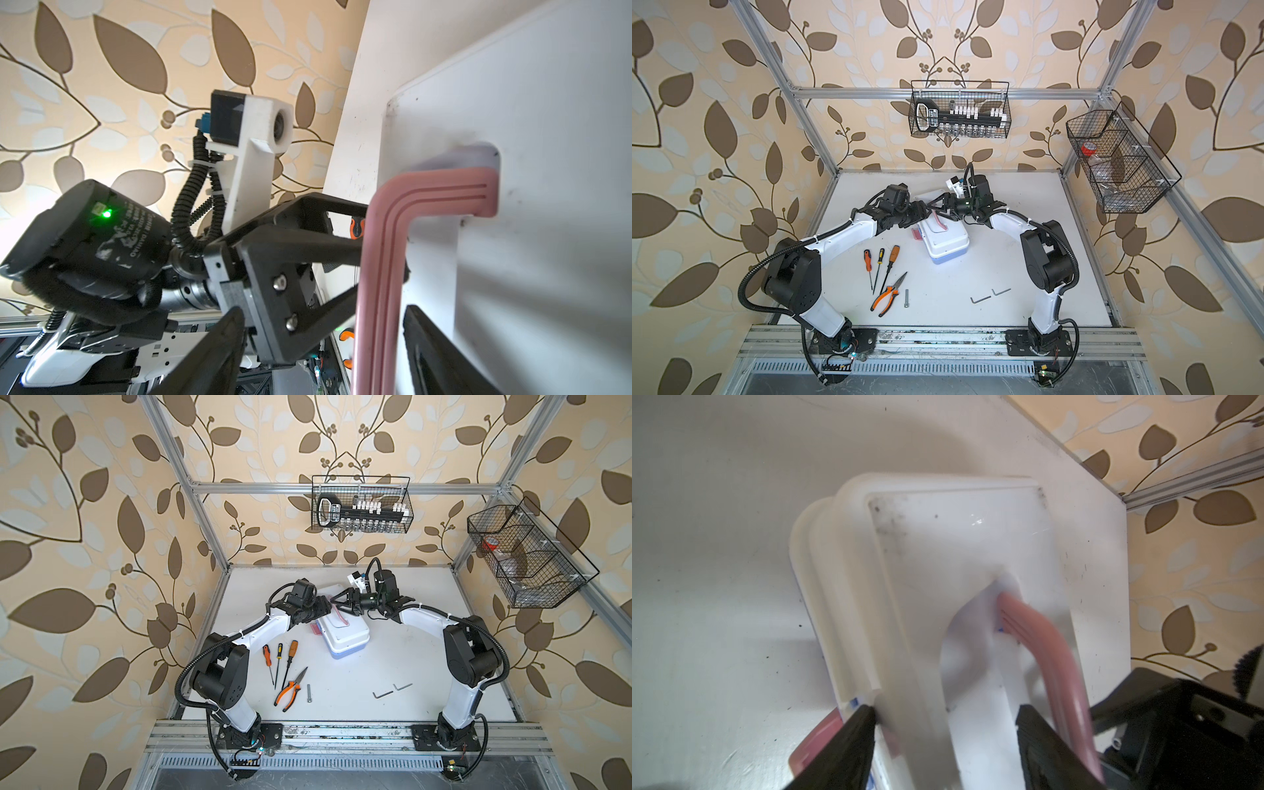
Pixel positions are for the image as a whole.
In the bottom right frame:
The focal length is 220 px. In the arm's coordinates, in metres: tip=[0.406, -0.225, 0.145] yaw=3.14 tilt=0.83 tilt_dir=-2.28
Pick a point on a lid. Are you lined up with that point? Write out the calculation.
Lid: pixel (960, 539)
Going straight down, the gripper lands at: (946, 719)
Gap right in the image: about 0.003 m
Gap up in the image: about 0.073 m
Image right, in the arm's axes = (cos(yaw), sin(yaw)) = (cos(3.14), sin(3.14)) = (-1.000, 0.002)
Image up, in the arm's axes = (-sin(yaw), cos(yaw)) = (-0.002, -1.000)
Move = gap right * image right + gap up * image up = 0.003 * (-1.000, 0.002) + 0.073 * (-0.002, -1.000) = (-0.003, -0.073) m
Target = tip + move = (0.406, -0.225) + (-0.003, -0.073) = (0.403, -0.298) m
Length of the move = sqrt((-0.003)^2 + (-0.073)^2) = 0.073 m
Lined up (within 0.02 m)? 0.073 >= 0.02, so no
